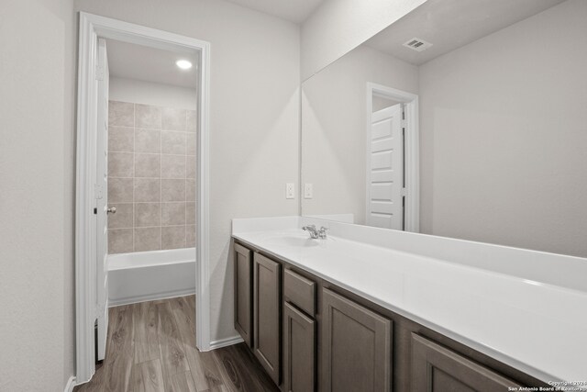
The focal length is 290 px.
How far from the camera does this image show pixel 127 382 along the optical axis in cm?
166

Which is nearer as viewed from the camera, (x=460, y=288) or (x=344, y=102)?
(x=460, y=288)

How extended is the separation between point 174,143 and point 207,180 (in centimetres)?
205

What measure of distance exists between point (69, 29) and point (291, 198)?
1669mm

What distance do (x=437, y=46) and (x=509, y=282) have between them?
3.27ft

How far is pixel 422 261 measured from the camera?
1.24 metres

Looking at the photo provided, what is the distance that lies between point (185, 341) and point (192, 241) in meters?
1.78

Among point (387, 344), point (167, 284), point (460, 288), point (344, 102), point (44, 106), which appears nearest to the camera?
point (387, 344)

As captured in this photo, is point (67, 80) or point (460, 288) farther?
point (67, 80)

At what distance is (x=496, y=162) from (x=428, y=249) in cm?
45

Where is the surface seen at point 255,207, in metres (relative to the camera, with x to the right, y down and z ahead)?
(-0.28, 0.09, 2.15)

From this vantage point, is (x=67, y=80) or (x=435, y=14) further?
(x=67, y=80)

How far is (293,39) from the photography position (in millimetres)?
2307

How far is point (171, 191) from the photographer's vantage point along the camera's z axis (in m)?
3.66

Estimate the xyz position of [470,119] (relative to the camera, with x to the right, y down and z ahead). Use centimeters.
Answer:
(70, -30, 113)

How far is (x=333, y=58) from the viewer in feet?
6.40

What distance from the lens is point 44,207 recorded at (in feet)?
3.93

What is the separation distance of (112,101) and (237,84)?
2.13 meters

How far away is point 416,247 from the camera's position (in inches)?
53.0

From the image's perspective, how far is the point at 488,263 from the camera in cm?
106

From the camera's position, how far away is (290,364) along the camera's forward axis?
1296 mm

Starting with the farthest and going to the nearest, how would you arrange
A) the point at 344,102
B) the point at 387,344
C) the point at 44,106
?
1. the point at 344,102
2. the point at 44,106
3. the point at 387,344

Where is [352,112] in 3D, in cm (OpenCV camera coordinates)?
(37, -53, 182)
